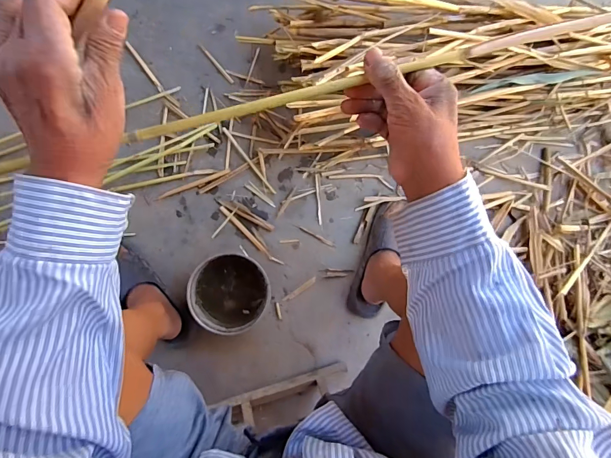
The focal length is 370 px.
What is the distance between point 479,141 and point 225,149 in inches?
23.93

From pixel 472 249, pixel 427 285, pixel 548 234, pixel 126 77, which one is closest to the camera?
pixel 472 249

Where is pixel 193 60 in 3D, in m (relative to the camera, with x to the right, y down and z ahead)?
(-0.245, -0.368, 0.807)

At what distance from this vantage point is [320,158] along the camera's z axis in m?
0.843

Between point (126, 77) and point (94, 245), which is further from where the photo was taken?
point (126, 77)

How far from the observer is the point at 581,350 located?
2.839 feet

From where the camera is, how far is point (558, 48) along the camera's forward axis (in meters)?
0.821

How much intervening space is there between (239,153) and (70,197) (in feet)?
1.893

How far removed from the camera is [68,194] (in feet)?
0.858

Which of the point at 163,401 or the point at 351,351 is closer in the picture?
the point at 163,401

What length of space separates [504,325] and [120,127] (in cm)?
34.7

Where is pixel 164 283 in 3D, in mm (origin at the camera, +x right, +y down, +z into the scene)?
(-303, 118, 796)

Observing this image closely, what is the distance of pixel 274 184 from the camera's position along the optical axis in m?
0.834

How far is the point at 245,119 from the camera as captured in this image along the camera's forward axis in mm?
829

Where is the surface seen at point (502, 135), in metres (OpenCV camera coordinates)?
(0.485, -0.232, 0.912)

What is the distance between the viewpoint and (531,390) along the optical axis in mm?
302

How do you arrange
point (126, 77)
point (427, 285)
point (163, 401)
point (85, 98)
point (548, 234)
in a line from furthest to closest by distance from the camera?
point (548, 234) → point (126, 77) → point (163, 401) → point (427, 285) → point (85, 98)

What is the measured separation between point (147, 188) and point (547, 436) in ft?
2.545

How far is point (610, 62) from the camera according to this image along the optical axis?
855 mm

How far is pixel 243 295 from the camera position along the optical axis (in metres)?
0.800

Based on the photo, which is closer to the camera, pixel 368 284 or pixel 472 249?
pixel 472 249

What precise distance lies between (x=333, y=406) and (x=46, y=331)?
33.0 centimetres

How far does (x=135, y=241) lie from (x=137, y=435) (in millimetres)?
504
